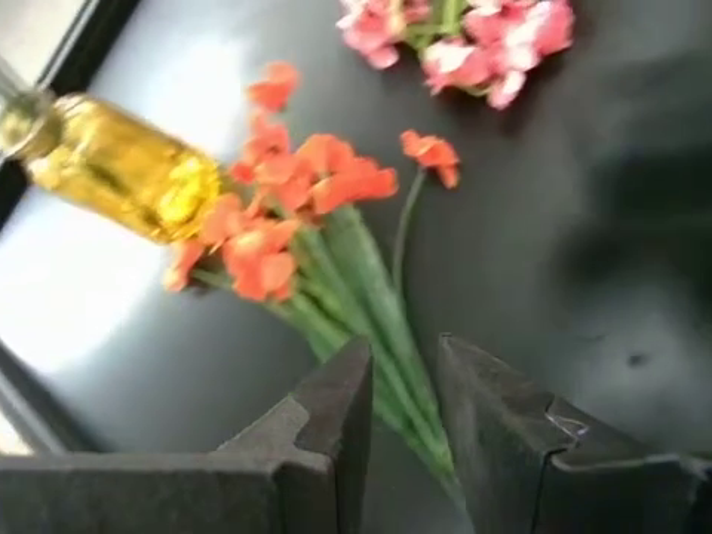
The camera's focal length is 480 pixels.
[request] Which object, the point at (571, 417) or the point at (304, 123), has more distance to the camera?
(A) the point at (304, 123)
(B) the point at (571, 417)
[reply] (A)
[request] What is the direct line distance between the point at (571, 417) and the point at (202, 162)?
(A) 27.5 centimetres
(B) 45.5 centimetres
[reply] (A)
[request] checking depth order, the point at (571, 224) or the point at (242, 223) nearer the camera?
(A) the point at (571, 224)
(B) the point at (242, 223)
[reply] (A)
